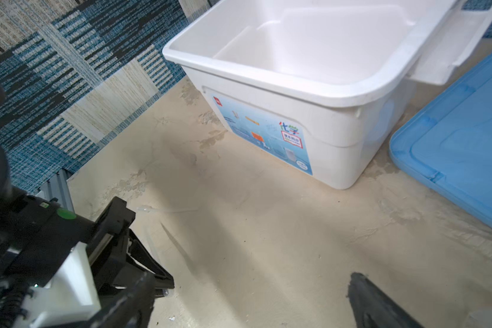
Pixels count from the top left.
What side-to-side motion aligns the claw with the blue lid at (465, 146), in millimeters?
Right by 268 millimetres
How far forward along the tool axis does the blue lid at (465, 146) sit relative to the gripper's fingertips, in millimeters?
171 millimetres
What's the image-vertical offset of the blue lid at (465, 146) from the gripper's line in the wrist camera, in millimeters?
Up by 3 millimetres
